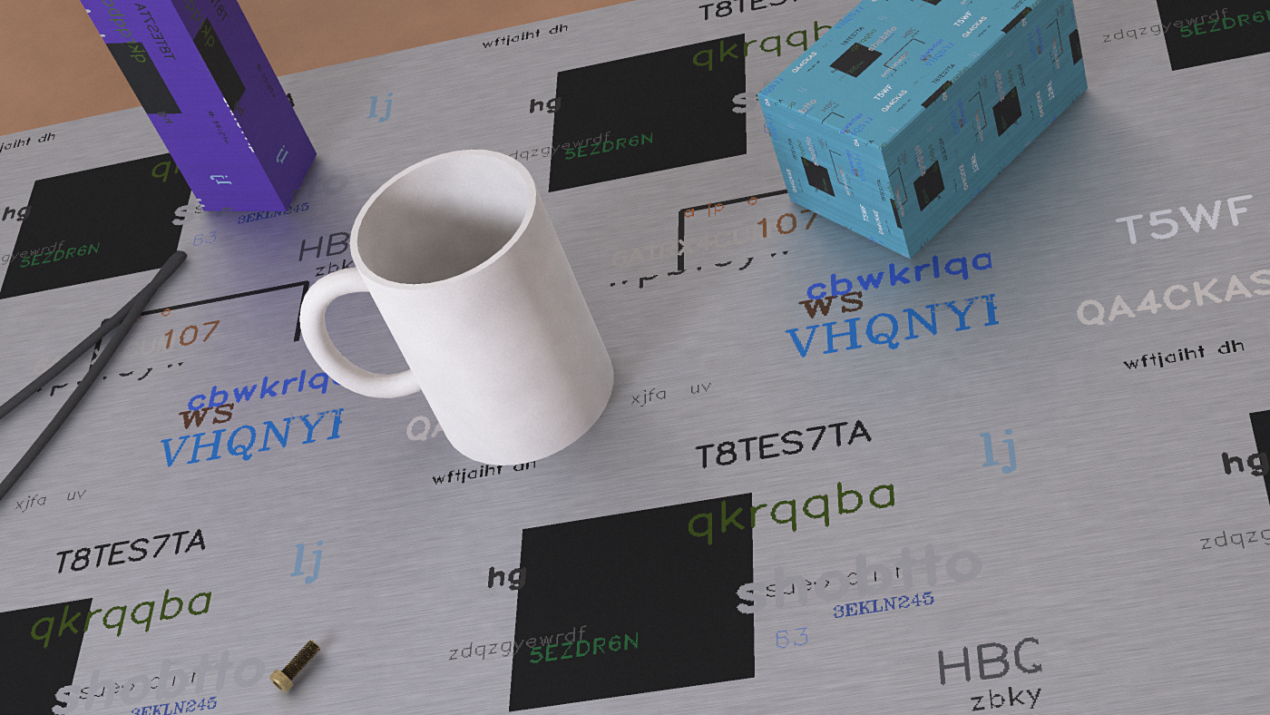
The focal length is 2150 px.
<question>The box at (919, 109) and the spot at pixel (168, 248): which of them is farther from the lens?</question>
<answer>The spot at pixel (168, 248)</answer>
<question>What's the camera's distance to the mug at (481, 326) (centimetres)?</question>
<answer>82.6 cm</answer>
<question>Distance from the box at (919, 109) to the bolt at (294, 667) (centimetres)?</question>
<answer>33.1 cm</answer>
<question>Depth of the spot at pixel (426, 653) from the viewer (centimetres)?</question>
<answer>83.1 cm</answer>
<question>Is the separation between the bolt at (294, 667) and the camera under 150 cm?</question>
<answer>Yes</answer>
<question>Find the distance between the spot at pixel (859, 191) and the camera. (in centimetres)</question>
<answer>89.1 cm</answer>
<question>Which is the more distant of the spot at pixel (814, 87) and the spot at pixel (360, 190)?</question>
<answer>The spot at pixel (360, 190)</answer>
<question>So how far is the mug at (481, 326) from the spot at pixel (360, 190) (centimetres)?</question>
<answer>23.0 cm</answer>
